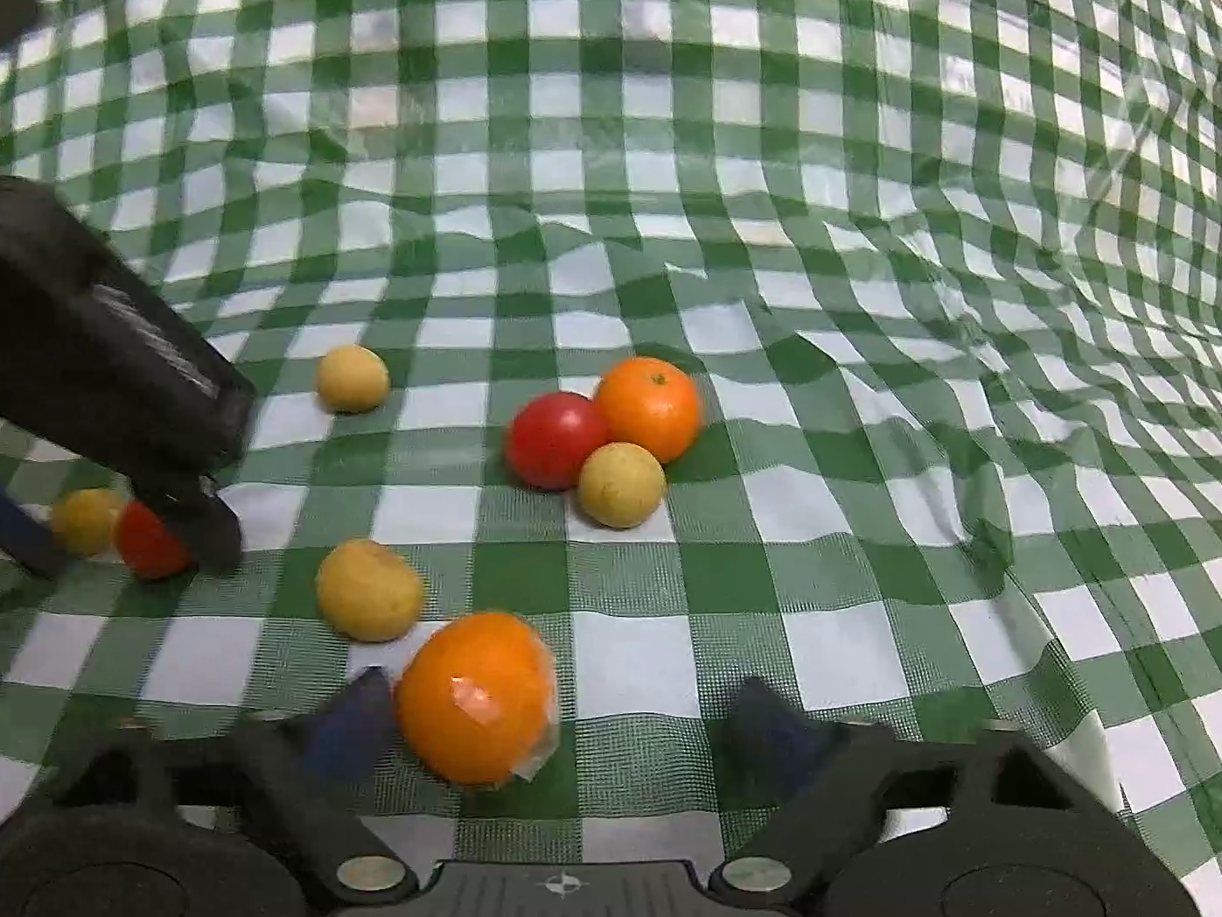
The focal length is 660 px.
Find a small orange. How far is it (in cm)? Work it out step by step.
Pixel: (650, 403)
Edge pixels: (599, 384), (699, 427)
Apparent size = √((699 - 599)² + (427 - 384)²) = 109 px
Physical size ≈ 3.6 cm
Distance from the camera = focal length × physical size / apparent size = 660 × 3.6 / 109 = 21.8 cm
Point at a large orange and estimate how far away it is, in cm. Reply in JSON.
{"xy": [475, 696], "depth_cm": 13.0}
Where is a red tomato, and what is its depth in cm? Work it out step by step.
Pixel: (553, 431)
Edge pixels: (522, 479), (584, 397)
Apparent size = √((584 - 522)² + (479 - 397)²) = 103 px
Physical size ≈ 3.3 cm
Distance from the camera = focal length × physical size / apparent size = 660 × 3.3 / 103 = 21.1 cm
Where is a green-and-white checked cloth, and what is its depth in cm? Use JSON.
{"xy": [937, 210], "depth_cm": 37.1}
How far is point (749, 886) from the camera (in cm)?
5.5
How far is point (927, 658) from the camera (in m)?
0.165
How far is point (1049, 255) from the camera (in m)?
0.374
